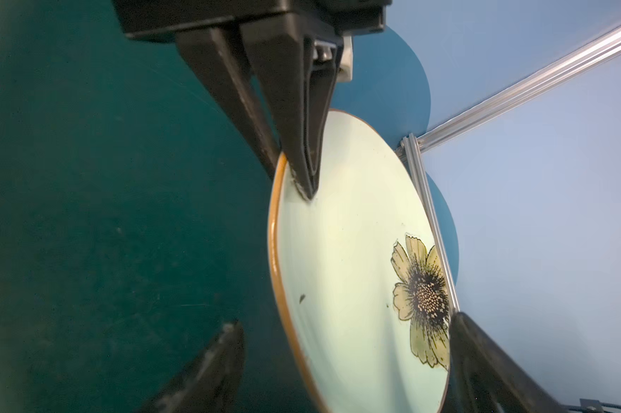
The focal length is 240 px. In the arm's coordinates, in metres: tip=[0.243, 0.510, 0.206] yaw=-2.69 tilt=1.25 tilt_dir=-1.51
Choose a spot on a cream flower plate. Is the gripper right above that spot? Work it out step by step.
Cream flower plate: pixel (356, 273)
Where the gripper would land: (308, 333)
Offset right in the picture: about 0.045 m
Offset up in the picture: about 0.036 m
Picture right, in the arm's axes = (cos(yaw), sin(yaw)) = (cos(-2.69), sin(-2.69)) = (-0.900, -0.436)
Picture up, in the arm's axes = (-sin(yaw), cos(yaw)) = (0.436, -0.900)
Move = offset right * picture right + offset up * picture up = 0.045 * (-0.900, -0.436) + 0.036 * (0.436, -0.900) = (-0.025, -0.052) m
Goal = tip + move = (0.243, 0.510) + (-0.025, -0.052) = (0.218, 0.458) m
Distance to move = sqrt((-0.025)^2 + (-0.052)^2) = 0.058 m
Lined up (within 0.02 m)? 0.058 >= 0.02, so no
